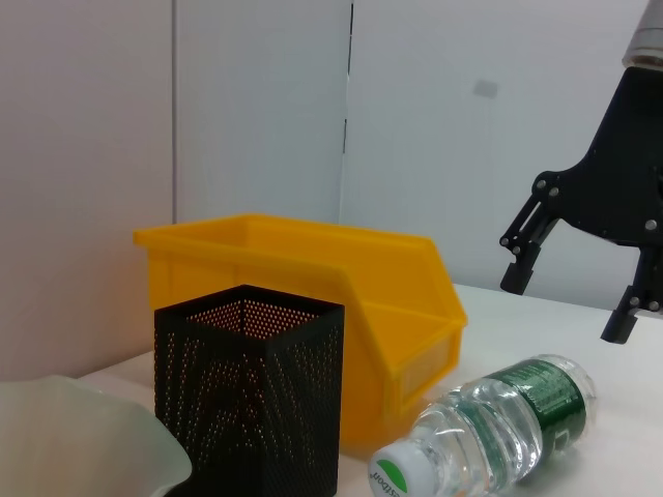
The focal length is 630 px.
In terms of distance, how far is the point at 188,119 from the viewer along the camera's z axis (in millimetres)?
577

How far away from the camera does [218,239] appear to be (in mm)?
542

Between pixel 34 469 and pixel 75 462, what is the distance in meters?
0.023

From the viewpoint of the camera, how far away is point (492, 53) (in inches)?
31.83

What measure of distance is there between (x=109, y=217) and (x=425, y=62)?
51.3 centimetres

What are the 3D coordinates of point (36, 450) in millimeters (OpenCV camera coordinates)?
(-149, 104, 331)

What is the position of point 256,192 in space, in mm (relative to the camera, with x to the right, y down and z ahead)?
(-76, -66, 705)

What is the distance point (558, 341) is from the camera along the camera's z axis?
0.638m

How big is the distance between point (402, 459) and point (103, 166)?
1.065ft

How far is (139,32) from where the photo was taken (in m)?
0.509

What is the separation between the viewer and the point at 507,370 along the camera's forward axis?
40.2 cm

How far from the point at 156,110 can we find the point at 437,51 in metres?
0.443

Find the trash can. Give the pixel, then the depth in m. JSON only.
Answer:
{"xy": [311, 310], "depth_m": 0.344}

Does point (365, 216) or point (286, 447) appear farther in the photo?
point (365, 216)

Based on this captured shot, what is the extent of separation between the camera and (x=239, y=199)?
67.4 centimetres

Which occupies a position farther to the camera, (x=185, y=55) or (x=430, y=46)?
(x=430, y=46)

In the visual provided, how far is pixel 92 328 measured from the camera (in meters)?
0.505

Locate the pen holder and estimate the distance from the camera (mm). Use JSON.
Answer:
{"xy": [249, 399], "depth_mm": 288}

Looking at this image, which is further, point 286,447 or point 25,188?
point 25,188
